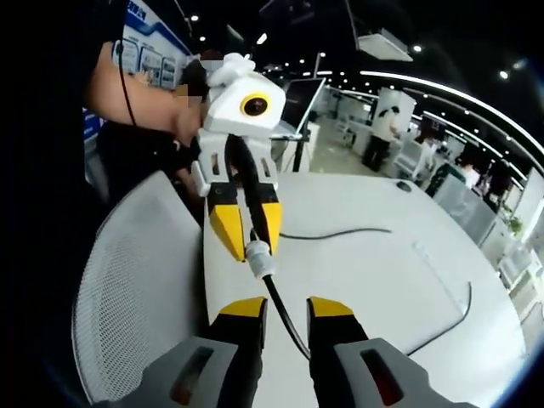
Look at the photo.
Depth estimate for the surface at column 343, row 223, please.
484 millimetres
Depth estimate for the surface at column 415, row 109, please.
3516 millimetres
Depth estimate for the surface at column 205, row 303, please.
269 millimetres
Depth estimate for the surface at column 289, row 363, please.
192 millimetres
